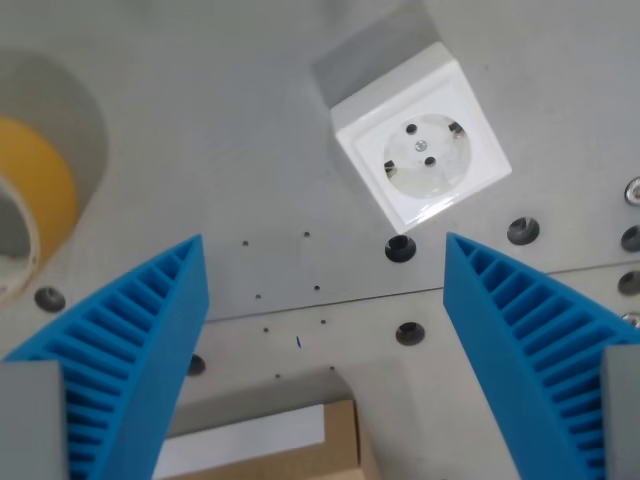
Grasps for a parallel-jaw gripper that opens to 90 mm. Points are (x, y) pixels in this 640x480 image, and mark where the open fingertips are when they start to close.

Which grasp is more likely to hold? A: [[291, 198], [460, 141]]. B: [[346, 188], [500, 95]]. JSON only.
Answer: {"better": "B", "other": "finger_hits_object"}

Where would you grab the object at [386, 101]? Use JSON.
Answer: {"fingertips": [[344, 180], [495, 91]]}

